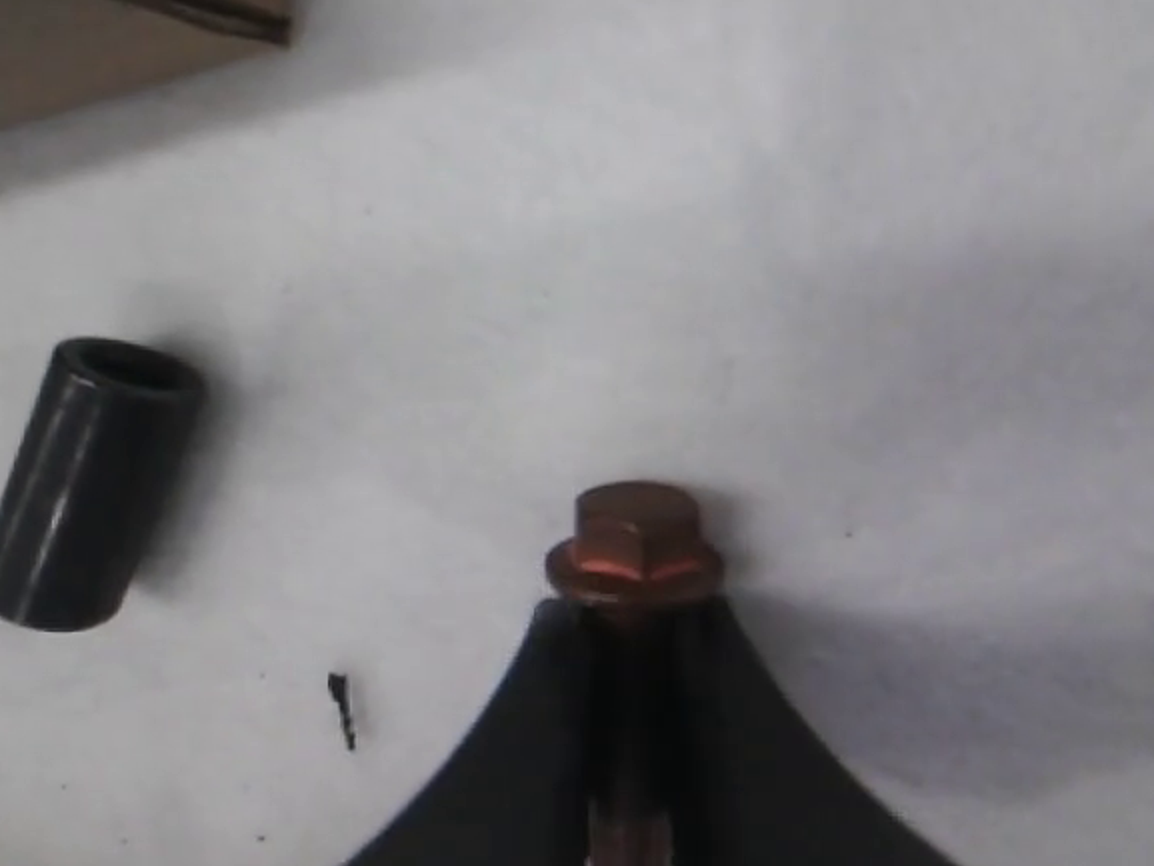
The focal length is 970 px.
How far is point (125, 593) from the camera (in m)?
0.125
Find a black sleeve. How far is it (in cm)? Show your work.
Position in the image: (87, 479)
Endpoints: (37, 628), (139, 346)
Apparent size = √((139 - 37)² + (628 - 346)²) = 300 px
Actual size ≈ 3.5 cm
Distance = focal length × actual size / apparent size = 970 × 3.5 / 300 = 11.3 cm
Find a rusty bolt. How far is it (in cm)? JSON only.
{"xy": [635, 547], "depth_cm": 10.1}
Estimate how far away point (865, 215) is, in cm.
10.8
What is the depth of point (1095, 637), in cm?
11.0
